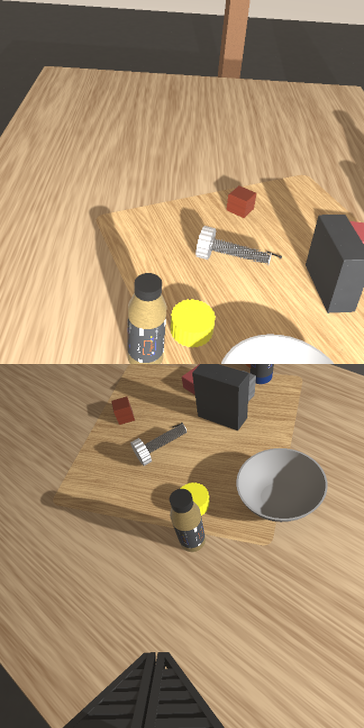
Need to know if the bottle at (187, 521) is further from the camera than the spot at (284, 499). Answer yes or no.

no

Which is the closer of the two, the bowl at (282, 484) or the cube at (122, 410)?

the bowl

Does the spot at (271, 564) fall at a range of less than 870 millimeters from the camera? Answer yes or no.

yes

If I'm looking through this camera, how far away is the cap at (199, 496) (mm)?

approximately 485 millimeters

